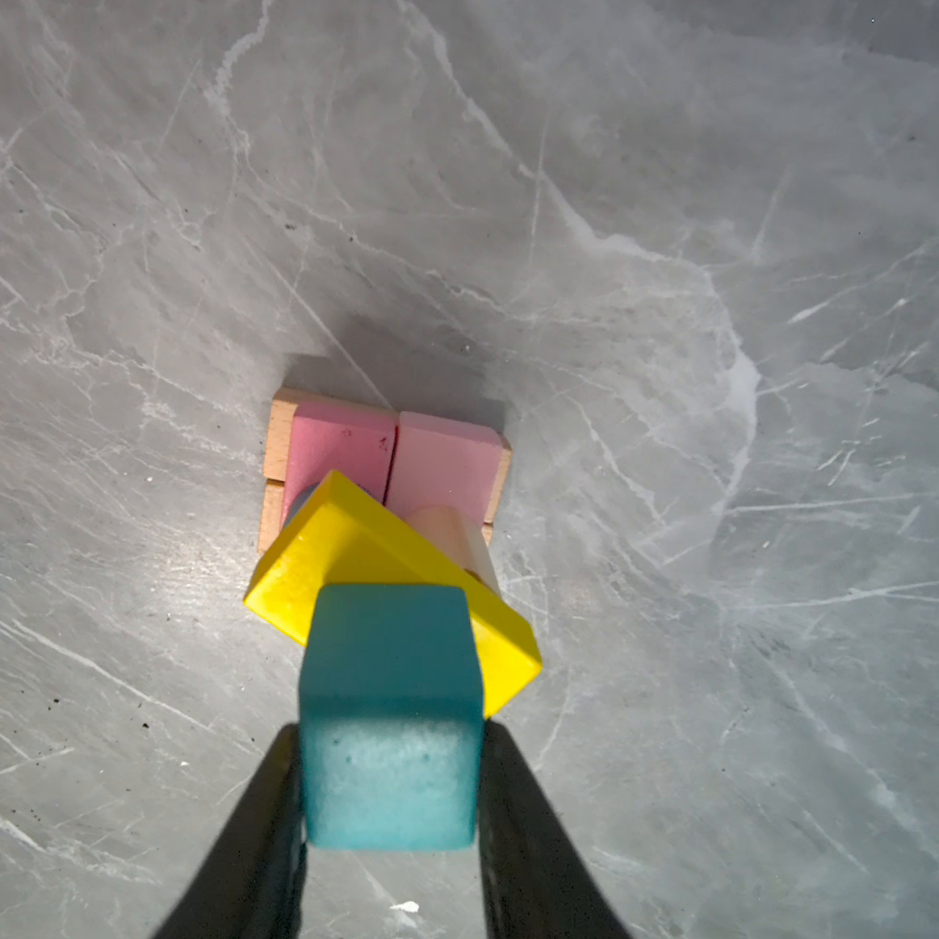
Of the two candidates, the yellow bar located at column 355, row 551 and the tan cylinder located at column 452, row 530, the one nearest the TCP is the yellow bar.
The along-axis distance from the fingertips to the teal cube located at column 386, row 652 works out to 6 mm.
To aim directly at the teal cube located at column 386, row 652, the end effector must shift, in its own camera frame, up.
